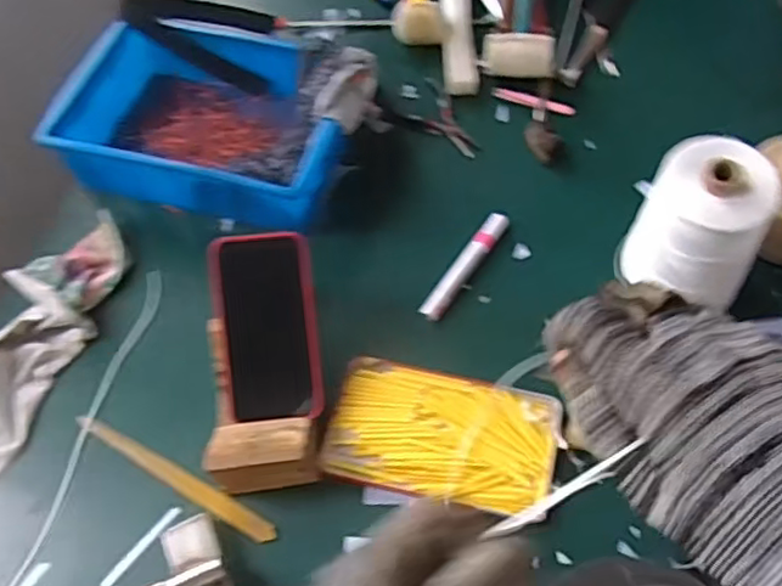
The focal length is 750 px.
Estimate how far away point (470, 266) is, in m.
0.760
